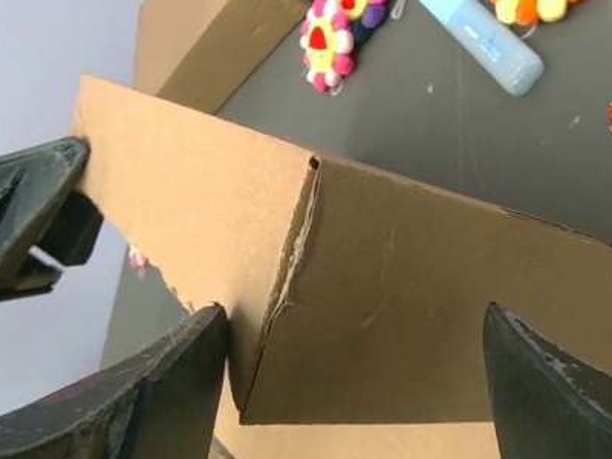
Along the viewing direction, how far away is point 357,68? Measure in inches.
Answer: Point 357,68 sits about 17.5 inches away.
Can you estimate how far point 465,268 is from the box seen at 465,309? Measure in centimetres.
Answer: Roughly 1.2 centimetres.
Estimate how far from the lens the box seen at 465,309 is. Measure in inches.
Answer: Somewhere near 6.0 inches.
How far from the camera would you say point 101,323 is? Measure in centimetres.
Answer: Its depth is about 83.5 centimetres.
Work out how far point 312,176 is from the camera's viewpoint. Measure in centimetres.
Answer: 12.3 centimetres.
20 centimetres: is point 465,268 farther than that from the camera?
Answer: no
